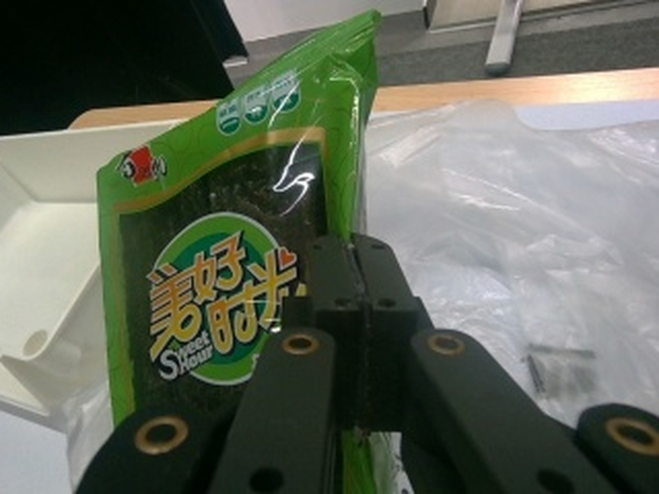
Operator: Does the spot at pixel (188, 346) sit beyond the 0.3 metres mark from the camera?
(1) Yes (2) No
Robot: (2)
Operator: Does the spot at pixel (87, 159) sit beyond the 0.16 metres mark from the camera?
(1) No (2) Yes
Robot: (2)
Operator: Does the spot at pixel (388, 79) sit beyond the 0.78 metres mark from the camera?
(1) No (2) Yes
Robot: (2)
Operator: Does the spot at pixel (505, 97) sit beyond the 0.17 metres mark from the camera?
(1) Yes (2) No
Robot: (1)
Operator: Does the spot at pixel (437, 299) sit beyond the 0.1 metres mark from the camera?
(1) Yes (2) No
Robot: (1)
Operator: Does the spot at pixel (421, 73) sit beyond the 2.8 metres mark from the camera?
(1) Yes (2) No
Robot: (2)
